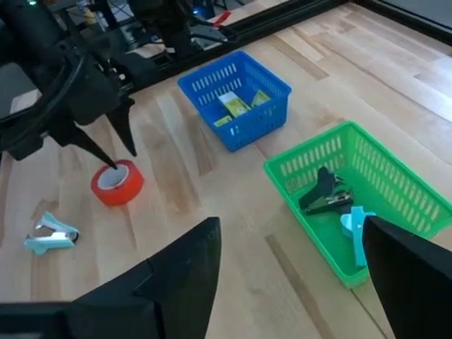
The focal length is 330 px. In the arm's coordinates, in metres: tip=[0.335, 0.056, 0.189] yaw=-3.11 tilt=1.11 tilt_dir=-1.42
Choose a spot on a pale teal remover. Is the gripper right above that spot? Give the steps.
Pale teal remover: pixel (52, 239)
Spot straight below the gripper: below the image
Gap right in the image ≈ -0.317 m
Gap up in the image ≈ 0.146 m
Image right, in the arm's axes = (cos(yaw), sin(yaw)) = (cos(-3.11), sin(-3.11)) = (-1.000, -0.032)
Image up, in the arm's axes = (-sin(yaw), cos(yaw)) = (0.032, -1.000)
Move = gap right × image right + gap up × image up = -0.317 × (-1.000, -0.032) + 0.146 × (0.032, -1.000) = (0.322, -0.136) m
Target = tip + move = (0.335, 0.056) + (0.322, -0.136) = (0.657, -0.080) m
Distance to move = √(0.322² + (-0.136)²) = 0.350 m
Lined up (within 0.02 m)? 0.350 ≥ 0.02, so no
